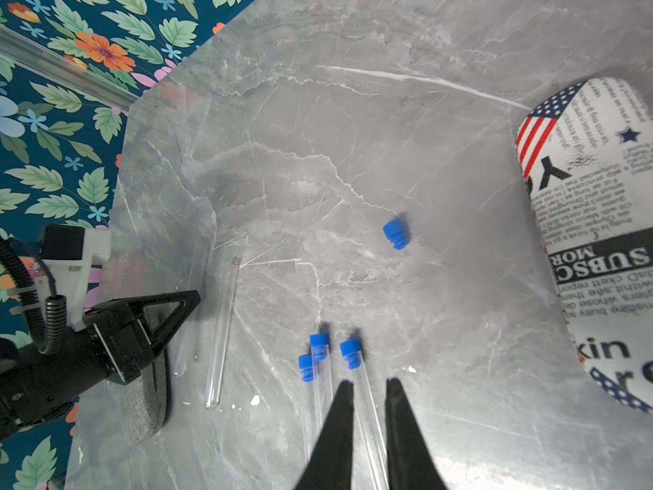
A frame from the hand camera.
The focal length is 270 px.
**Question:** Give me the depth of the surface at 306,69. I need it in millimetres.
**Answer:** 329 millimetres

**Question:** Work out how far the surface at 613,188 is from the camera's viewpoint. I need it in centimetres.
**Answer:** 11 centimetres

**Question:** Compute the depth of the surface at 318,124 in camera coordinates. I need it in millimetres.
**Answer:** 302 millimetres

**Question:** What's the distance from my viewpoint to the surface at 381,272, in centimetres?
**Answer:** 23 centimetres

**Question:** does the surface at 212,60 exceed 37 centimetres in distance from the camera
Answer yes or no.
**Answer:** yes

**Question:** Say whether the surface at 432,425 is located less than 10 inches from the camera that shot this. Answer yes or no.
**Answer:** yes

